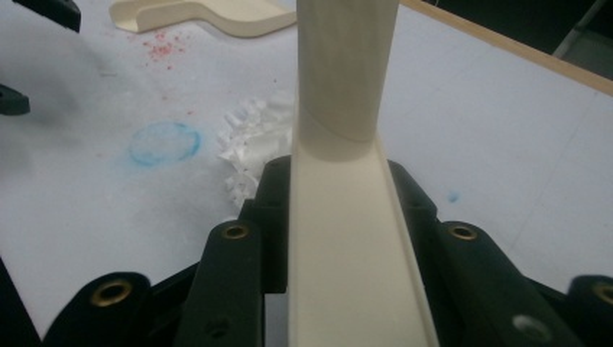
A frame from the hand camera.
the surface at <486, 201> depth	0.222 m.
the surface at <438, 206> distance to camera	0.216 m.
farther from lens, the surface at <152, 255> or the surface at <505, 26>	The surface at <505, 26>.
